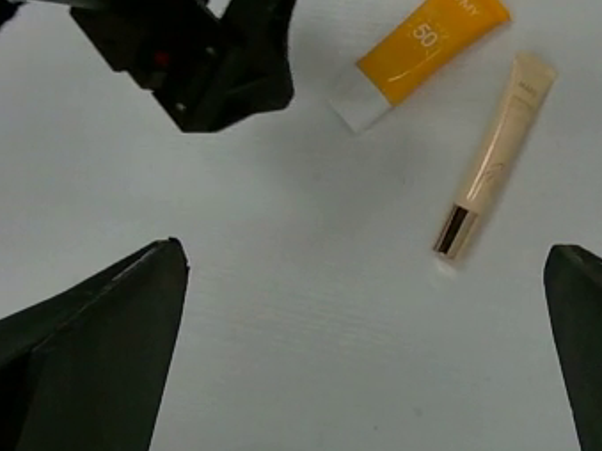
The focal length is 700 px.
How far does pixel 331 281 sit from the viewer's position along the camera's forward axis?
0.413m

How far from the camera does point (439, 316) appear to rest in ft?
1.286

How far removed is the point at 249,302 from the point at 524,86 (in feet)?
0.669

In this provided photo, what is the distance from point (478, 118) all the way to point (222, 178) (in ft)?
0.529

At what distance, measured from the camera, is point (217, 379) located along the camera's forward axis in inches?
16.82

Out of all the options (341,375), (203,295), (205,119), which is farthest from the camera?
(203,295)

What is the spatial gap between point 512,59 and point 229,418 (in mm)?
267

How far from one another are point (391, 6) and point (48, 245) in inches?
10.62

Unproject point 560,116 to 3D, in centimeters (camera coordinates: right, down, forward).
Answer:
(14.8, -6.2, 38.4)

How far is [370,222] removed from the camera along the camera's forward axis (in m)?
0.410

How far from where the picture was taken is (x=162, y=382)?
5.58 inches

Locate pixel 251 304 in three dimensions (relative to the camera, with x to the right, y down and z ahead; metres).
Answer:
(-0.029, 0.046, 0.426)

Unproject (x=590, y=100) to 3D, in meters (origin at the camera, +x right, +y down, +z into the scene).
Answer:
(0.164, -0.071, 0.380)

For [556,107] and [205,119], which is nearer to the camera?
[205,119]

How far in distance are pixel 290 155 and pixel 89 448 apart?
0.332m

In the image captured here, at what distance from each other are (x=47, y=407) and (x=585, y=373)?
85 millimetres

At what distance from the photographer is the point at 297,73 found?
435 millimetres

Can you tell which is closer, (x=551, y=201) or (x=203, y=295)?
(x=551, y=201)

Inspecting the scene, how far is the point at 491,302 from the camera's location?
0.384 metres

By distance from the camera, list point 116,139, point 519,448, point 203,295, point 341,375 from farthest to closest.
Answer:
1. point 116,139
2. point 203,295
3. point 341,375
4. point 519,448

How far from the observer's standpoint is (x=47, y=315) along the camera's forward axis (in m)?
0.107

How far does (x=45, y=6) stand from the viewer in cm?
49.9

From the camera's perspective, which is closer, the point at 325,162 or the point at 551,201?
the point at 551,201
